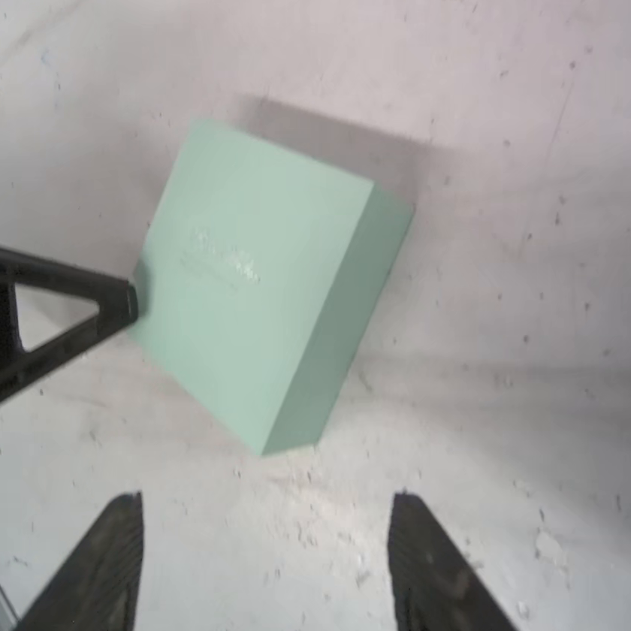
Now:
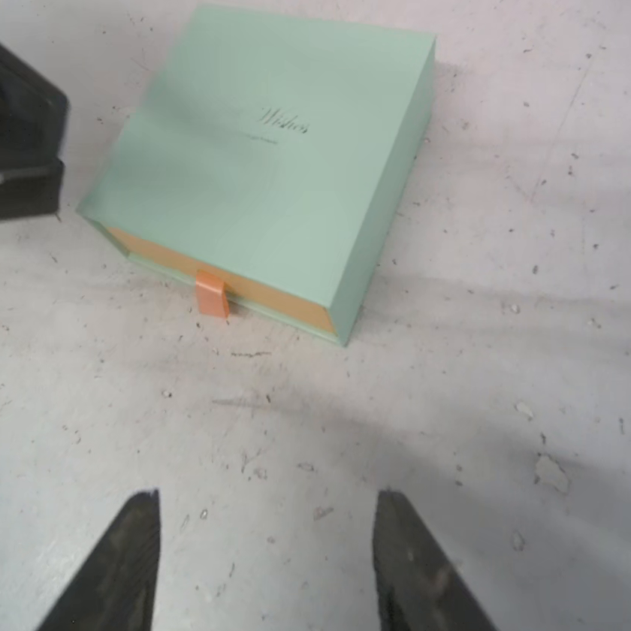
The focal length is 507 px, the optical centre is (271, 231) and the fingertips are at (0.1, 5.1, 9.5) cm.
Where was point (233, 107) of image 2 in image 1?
[212, 248]
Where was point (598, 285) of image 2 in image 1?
[591, 351]
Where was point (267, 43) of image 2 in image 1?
[234, 171]
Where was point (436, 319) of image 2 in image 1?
[437, 397]
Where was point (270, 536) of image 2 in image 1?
[326, 593]
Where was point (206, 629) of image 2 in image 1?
out of view
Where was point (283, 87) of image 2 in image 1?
[246, 226]
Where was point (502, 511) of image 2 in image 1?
[508, 582]
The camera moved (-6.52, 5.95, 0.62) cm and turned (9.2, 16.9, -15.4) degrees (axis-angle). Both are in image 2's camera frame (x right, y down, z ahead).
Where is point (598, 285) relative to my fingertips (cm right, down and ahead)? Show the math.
Match in image 1: (591, 351)
Lens distortion: small
With the camera's turn undone = (591, 351) rotated by (-9.2, -16.9, 15.4) degrees = (375, 479)
Disparity in x = 375 - 598 = -223 px
Pixels from centre = 375 - 271 = 104 px
Depth = (focal length × move right - pixels from centre × move ahead) / disparity = (507 × (-6.52) - 104 × 0.62) / (-223) = (-3305.64 - 64.48) / (-223) = -3370.12 / (-223) = 15.1 cm
Right of the camera = (x - centre x) × depth / focal length = (598 - 271) × 15.1 / 507 = 9.7 cm
Down from the camera = (y - centre y) × depth / focal length = (285 - 231) × 15.1 / 507 = 1.6 cm
Offset = (right, down, depth) - fingertips = (9.7, 1.6, 15.1) - (0.1, 5.1, 9.5) = (9.6, -3.5, 5.6) cm
Is that point where the fingertips would close? no
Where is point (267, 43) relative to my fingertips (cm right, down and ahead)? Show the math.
Match in image 1: (234, 171)
Lens distortion: small
With the camera's turn undone = (234, 171) rotated by (-9.2, -16.9, 15.4) degrees = (86, 222)
Disparity in x = 86 - 267 = -181 px
Pixels from centre = 86 - 271 = -185 px
Depth = (focal length × move right - pixels from centre × move ahead) / disparity = (507 × (-6.52) - (-185) × 0.62) / (-181) = (-3305.64 - (-114.7)) / (-181) = -3190.94 / (-181) = 17.6 cm
Right of the camera ≈ -0.2 cm
Down from the camera ≈ -6.1 cm
Offset = (right, down, depth) - fingertips = (-0.2, -6.1, 17.6) - (0.1, 5.1, 9.5) = (-0.3, -11.2, 8.1) cm
Is that point where the fingertips would close? no
